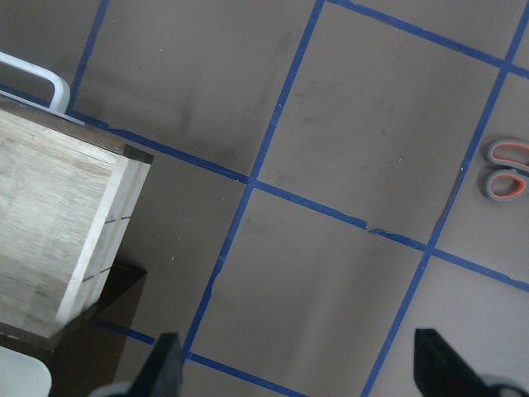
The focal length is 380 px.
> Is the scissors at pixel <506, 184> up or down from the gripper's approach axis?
Go up.
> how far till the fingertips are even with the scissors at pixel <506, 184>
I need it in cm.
Still 32.2 cm.
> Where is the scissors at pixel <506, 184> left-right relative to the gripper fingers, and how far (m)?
About 0.282 m to the right.
